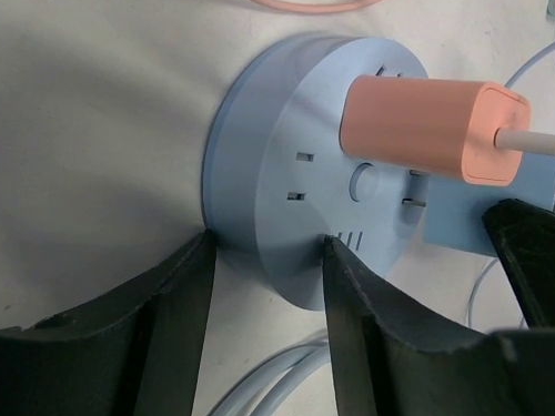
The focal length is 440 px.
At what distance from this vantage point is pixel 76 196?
12.1 centimetres

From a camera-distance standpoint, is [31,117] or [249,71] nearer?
[31,117]

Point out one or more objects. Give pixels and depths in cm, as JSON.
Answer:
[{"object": "orange plug", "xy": [425, 129], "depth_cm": 11.8}, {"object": "round socket", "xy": [286, 179], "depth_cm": 13.2}]

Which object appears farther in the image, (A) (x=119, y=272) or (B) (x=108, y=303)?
(A) (x=119, y=272)

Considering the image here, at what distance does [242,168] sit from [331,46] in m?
0.048

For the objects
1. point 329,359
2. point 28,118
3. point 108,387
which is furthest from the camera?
point 329,359

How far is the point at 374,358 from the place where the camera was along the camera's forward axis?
64 mm

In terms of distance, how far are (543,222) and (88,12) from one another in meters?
0.146

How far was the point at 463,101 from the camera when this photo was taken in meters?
0.111

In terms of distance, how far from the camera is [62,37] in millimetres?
107

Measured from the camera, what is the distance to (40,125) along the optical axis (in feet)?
0.360

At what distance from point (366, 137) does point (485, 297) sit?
11.90 inches

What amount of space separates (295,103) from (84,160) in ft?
0.201

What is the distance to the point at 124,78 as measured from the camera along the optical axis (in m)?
0.120

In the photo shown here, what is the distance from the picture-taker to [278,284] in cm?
14.5

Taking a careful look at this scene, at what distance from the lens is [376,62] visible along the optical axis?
0.470 ft

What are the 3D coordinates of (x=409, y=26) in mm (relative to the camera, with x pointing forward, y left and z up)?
(195, -61, 84)

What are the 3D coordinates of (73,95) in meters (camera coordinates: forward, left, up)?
(0.113, 0.053, 0.029)
